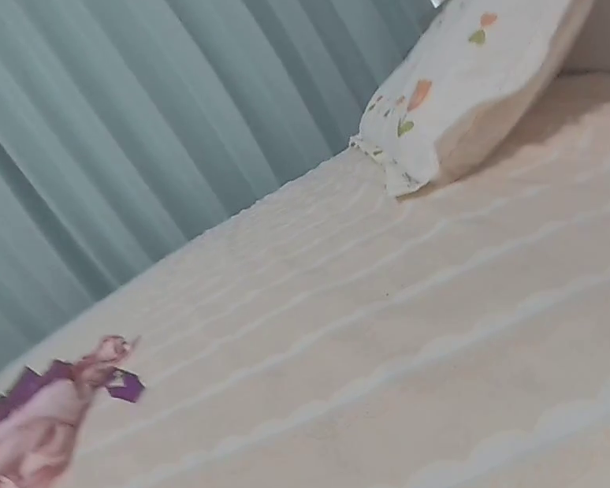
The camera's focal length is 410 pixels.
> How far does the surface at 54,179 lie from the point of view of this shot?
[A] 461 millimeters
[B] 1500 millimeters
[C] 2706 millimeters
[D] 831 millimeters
B
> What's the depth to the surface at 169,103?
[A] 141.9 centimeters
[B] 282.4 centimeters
A
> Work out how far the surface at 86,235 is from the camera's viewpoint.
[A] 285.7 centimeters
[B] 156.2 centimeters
B
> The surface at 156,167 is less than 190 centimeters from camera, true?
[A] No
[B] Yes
B
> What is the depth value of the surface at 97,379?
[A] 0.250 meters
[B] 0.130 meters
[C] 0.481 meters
C
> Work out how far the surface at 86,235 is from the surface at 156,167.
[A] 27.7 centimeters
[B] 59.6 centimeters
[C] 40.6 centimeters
C
